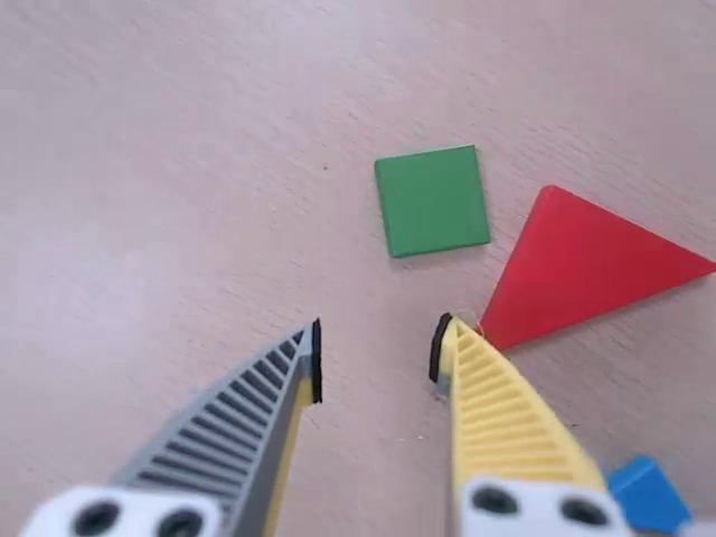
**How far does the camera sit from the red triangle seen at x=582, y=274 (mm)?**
185 mm

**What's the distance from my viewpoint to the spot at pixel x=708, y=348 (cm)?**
18.9 cm

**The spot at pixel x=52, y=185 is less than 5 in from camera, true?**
nope

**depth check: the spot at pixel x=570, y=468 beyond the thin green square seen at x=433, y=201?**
nope

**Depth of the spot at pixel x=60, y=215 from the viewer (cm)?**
18.3 cm

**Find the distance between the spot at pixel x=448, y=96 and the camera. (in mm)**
187 mm

